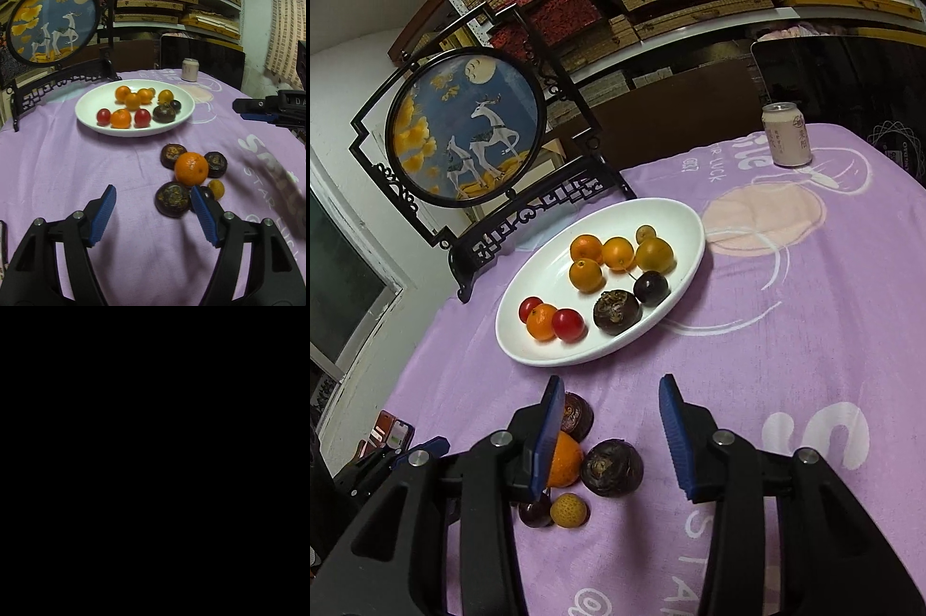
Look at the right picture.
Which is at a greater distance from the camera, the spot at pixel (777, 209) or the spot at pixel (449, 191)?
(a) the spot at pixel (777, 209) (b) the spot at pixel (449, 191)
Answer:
b
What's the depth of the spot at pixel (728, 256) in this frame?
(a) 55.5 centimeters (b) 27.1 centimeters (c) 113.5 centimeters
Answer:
b
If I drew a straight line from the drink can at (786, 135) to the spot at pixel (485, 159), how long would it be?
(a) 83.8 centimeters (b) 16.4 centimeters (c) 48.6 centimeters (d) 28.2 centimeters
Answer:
c
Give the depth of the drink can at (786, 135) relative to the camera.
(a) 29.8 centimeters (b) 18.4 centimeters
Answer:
a
